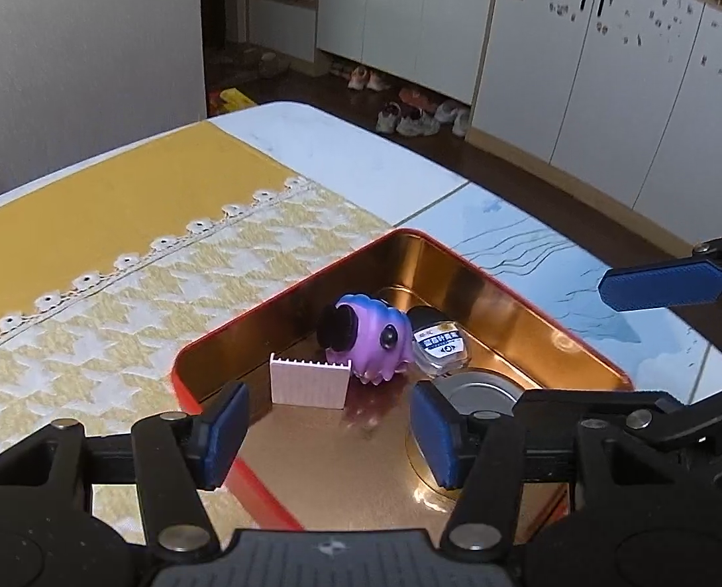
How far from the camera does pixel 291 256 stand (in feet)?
1.26

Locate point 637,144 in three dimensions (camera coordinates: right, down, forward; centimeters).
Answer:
(107.0, -55.4, 163.0)

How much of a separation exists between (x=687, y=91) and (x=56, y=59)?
6.403 feet

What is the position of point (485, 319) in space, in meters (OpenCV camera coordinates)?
(0.081, 0.017, 0.317)

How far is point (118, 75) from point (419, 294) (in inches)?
42.93

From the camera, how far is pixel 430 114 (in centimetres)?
228.4

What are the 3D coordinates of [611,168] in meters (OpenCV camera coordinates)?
(1.009, -0.485, 1.759)

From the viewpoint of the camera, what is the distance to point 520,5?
165.1 centimetres

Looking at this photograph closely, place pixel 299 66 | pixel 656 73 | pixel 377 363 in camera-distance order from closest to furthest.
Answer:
pixel 377 363
pixel 656 73
pixel 299 66

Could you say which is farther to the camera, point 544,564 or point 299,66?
point 299,66

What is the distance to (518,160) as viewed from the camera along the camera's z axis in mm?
2042

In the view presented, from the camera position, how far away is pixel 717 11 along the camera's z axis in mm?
1153

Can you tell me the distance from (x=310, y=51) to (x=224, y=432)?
2.82 m

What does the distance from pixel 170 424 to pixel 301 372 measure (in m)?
0.16

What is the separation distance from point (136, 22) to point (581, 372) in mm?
1218

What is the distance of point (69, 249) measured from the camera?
36.2 cm

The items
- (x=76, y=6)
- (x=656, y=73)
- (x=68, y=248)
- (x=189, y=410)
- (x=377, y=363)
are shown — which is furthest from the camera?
(x=656, y=73)

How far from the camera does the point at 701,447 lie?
0.09 m

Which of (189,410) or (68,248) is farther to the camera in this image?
(68,248)

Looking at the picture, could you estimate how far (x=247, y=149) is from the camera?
1.636 ft

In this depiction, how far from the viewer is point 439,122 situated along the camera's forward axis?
7.338ft

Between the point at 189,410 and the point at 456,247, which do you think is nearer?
the point at 189,410

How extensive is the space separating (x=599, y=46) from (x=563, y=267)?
1600 millimetres
